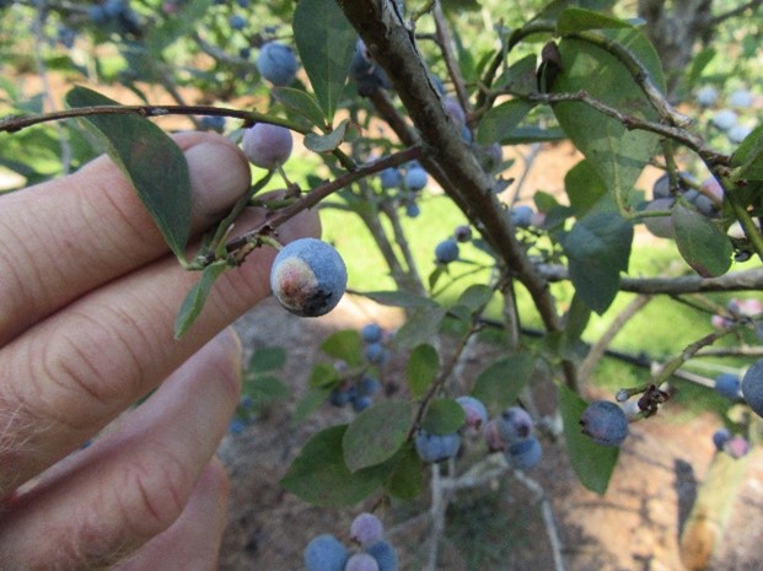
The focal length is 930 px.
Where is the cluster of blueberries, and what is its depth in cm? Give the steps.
Pixel: (493, 431)
Edge pixels: (415, 436), (535, 435)
Size in pixels = sqrt((535 - 415)^2 + (436 - 435)^2) = 120 px
Physical size ≈ 3.5 cm
Distance from the camera = focal length * physical size / size in pixels = 930 * 3.5 / 120 = 27.1 cm
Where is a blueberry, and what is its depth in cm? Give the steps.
Pixel: (309, 278)
Edge pixels: (299, 240), (317, 316)
Size in pixels = sqrt((317 - 299)^2 + (316 - 240)^2) = 78 px
Physical size ≈ 1.3 cm
Distance from the camera = focal length * physical size / size in pixels = 930 * 1.3 / 78 = 15.5 cm
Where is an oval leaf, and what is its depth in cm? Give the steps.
Pixel: (145, 165)
Edge pixels: (84, 87), (189, 231)
Size in pixels = sqrt((189 - 84)^2 + (231 - 87)^2) = 178 px
Physical size ≈ 3.5 cm
Distance from the camera = focal length * physical size / size in pixels = 930 * 3.5 / 178 = 18.3 cm
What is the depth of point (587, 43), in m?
0.181
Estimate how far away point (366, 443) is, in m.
0.229
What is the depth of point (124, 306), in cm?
21.1
